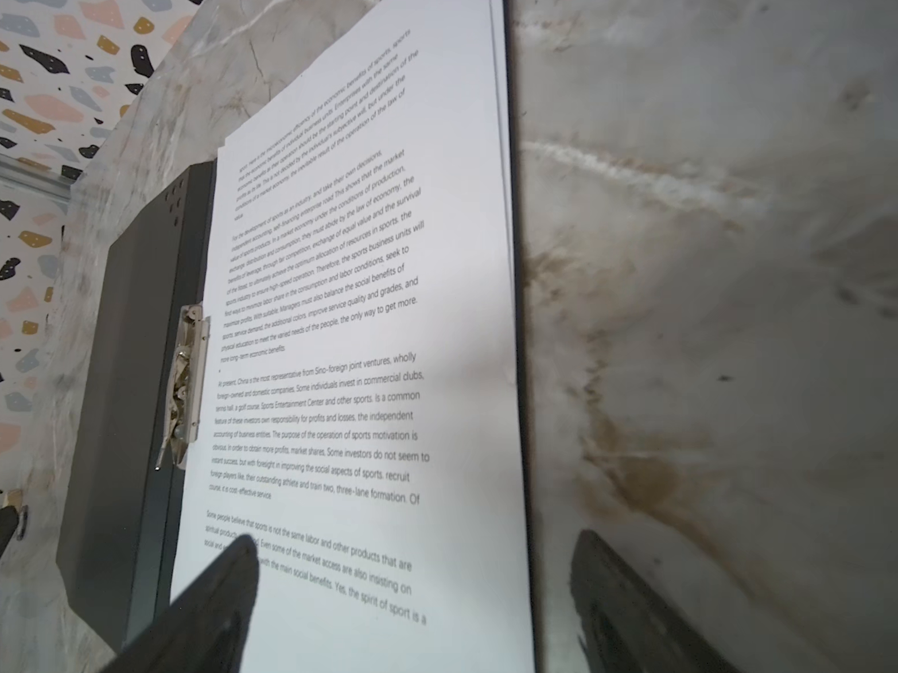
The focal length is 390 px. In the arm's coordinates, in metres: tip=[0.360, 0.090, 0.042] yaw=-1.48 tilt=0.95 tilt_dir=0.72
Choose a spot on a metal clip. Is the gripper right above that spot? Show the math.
Metal clip: at (189, 356)
Going straight down, the gripper lands at: (468, 532)
Gap right in the image ~ -0.206 m
Gap up in the image ~ 0.075 m
Image right, in the arm's axes = (cos(yaw), sin(yaw)) = (cos(-1.48), sin(-1.48)) = (0.091, -0.996)
Image up, in the arm's axes = (-sin(yaw), cos(yaw)) = (0.996, 0.091)
Move = gap right * image right + gap up * image up = -0.206 * (0.091, -0.996) + 0.075 * (0.996, 0.091) = (0.056, 0.212) m
Goal = tip + move = (0.360, 0.090) + (0.056, 0.212) = (0.416, 0.302) m
Length of the move = sqrt(0.056**2 + 0.212**2) = 0.219 m
Lined up (within 0.02 m)? 0.219 >= 0.02, so no
